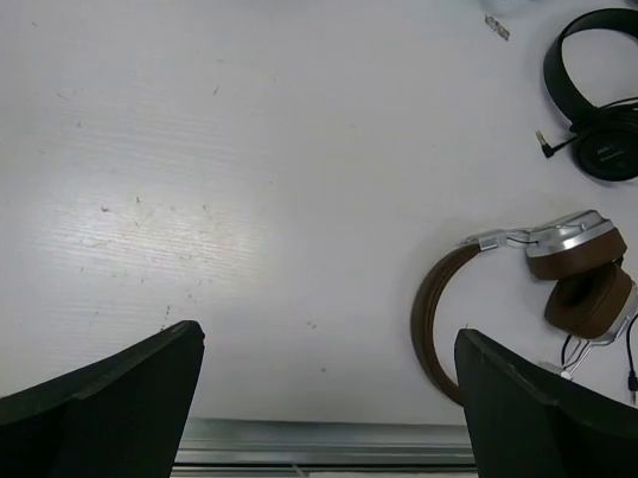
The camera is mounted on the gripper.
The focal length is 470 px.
How far forward must the end effector still travel before its fingertips draw even with the headphones at x=627, y=138? (Unit: centimetres) No need to be exact.

28

